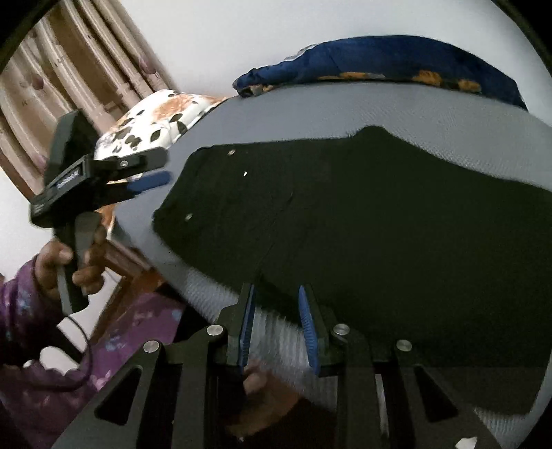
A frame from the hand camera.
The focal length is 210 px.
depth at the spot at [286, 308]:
0.157m
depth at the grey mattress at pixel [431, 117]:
0.229m
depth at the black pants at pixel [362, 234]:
0.166m
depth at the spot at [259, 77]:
0.499m
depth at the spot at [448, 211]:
0.139m
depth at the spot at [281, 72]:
0.447m
